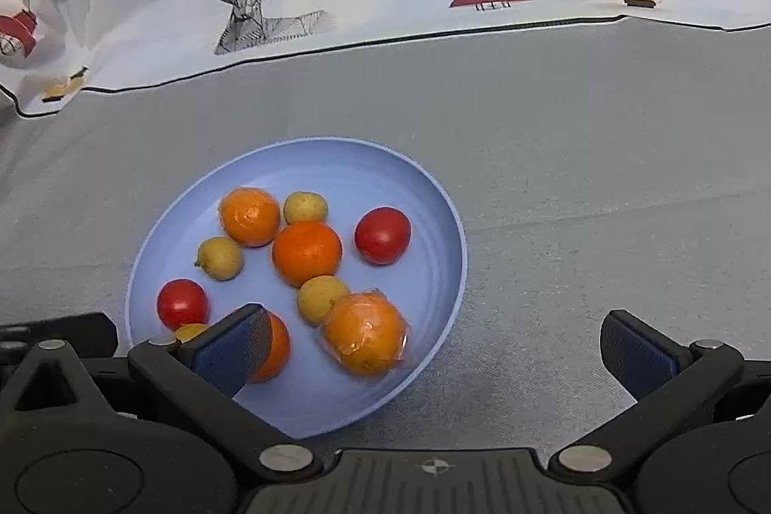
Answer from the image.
the wrapped orange at pixel (366, 331) width	3.8 cm.
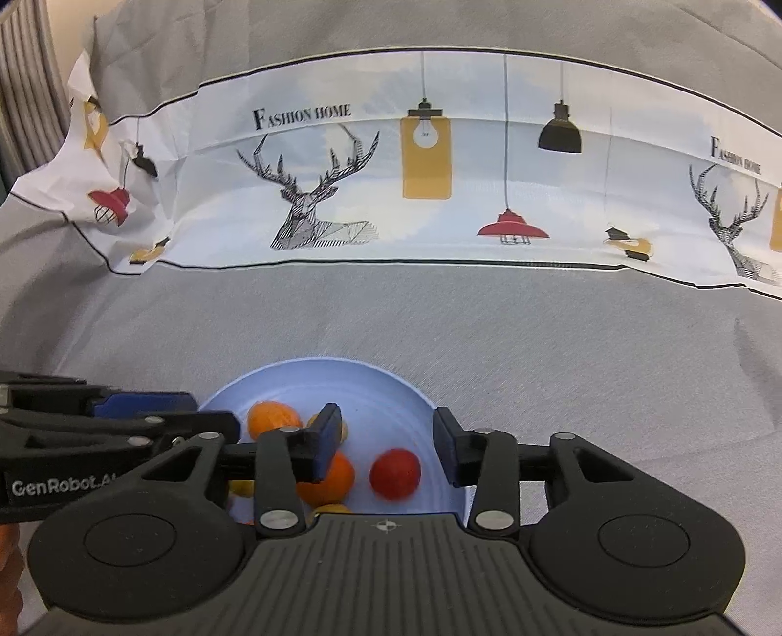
the red round tomato-like fruit at pixel (395, 473) width	3.0 cm.
